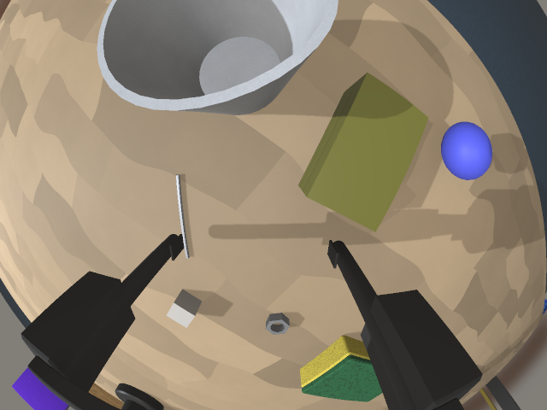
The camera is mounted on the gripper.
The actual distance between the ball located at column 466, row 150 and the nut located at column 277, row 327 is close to 18.2 centimeters.
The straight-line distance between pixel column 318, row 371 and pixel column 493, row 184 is 23.5 centimeters.
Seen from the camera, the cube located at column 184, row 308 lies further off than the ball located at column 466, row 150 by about 4.2 centimeters.
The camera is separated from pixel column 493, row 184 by 12.4 centimeters.
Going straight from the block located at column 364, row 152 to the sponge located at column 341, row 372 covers 16.8 centimeters.
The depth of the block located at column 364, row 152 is 8.7 centimeters.
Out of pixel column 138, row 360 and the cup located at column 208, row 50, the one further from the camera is pixel column 138, row 360.
